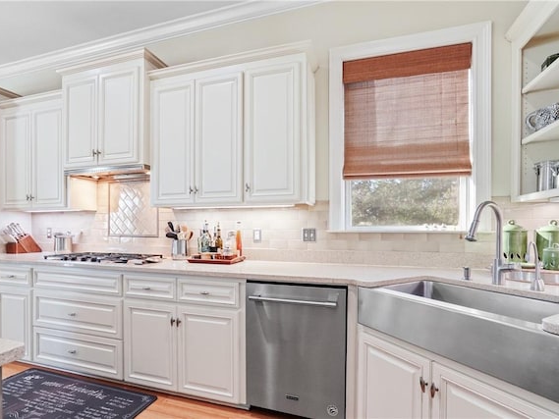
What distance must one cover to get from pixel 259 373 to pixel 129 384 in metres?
1.06

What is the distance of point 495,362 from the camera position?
3.79ft

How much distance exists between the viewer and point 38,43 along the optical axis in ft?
10.6

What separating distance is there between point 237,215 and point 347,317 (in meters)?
1.32

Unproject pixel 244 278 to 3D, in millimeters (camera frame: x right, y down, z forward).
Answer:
(-223, 432, 2052)

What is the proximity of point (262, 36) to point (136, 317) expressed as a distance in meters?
2.46

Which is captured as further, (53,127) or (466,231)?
(53,127)

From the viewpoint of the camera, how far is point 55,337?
2518 millimetres

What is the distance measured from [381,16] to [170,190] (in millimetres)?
2123

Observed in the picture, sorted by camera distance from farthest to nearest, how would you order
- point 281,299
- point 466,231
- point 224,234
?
point 224,234
point 466,231
point 281,299

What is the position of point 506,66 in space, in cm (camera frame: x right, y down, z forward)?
(152, -96, 225)

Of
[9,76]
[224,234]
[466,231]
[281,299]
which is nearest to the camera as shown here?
[281,299]

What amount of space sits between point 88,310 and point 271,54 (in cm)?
233

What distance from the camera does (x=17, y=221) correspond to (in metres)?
3.40

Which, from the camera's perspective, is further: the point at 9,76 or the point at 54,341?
the point at 9,76

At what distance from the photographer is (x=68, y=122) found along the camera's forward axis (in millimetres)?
2852

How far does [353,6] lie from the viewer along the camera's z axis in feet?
8.49

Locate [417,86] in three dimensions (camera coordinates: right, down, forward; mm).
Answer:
(993, -888, 2408)

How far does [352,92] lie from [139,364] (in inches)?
100

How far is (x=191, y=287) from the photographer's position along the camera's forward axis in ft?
7.06

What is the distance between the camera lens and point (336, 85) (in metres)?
2.57

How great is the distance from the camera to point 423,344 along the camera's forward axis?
4.66ft

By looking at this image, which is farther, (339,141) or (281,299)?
(339,141)
